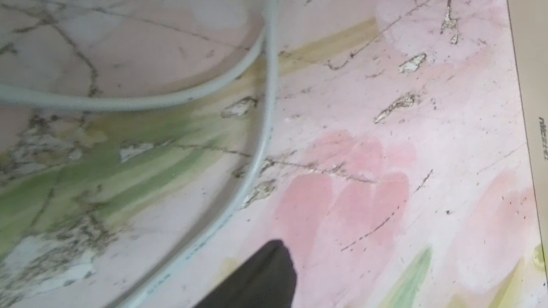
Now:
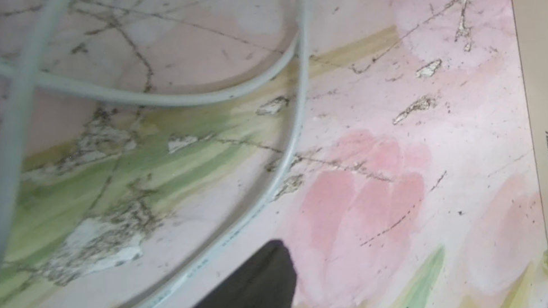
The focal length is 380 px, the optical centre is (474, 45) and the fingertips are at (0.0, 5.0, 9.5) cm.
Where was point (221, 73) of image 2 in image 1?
[179, 73]
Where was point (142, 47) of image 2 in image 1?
[83, 46]
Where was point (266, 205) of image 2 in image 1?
[235, 214]
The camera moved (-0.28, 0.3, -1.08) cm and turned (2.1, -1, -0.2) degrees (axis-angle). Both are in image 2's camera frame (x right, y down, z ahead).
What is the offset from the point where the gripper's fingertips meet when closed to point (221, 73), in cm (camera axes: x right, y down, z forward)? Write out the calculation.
Same point in image 1: (179, 73)
Lens distortion: small
Without the rotation = (179, 73) rotated by (-2.1, 1, 0.2) degrees = (188, 86)
Parallax in x = 188 - 221 = -33 px
Pixels from centre = 188 - 474 = -286 px
Depth = (focal length * move right - pixels from centre * move ahead) / parallax = (380 * (-0.28) - (-286) * (-1.08)) / (-33) = (-106.4 - 308.88) / (-33) = -415.28 / (-33) = 12.6 cm
Right of the camera = (x - centre x) * depth / focal length = (221 - 474) * 12.6 / 380 = -8.4 cm
Down from the camera = (y - centre y) * depth / focal length = (73 - 45) * 12.6 / 380 = 0.9 cm
Offset = (right, down, depth) - fingertips = (-8.4, 0.9, 12.6) - (0.0, 5.0, 9.5) = (-8.4, -4.1, 3.1) cm
Between the fingers? no
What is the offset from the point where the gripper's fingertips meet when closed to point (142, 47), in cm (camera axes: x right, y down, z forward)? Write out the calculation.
Same point in image 1: (83, 46)
Lens distortion: small
Without the rotation = (83, 46) rotated by (-2.1, 1, 0.2) degrees = (96, 58)
Parallax in x = 96 - 142 = -46 px
Pixels from centre = 96 - 474 = -378 px
Depth = (focal length * move right - pixels from centre * move ahead) / parallax = (380 * (-0.28) - (-378) * (-1.08)) / (-46) = (-106.4 - 408.24) / (-46) = -514.64 / (-46) = 11.2 cm
Right of the camera = (x - centre x) * depth / focal length = (142 - 474) * 11.2 / 380 = -9.8 cm
Down from the camera = (y - centre y) * depth / focal length = (47 - 45) * 11.2 / 380 = 0.1 cm
Offset = (right, down, depth) - fingertips = (-9.8, 0.1, 11.2) - (0.0, 5.0, 9.5) = (-9.8, -4.9, 1.7) cm
Between the fingers? no
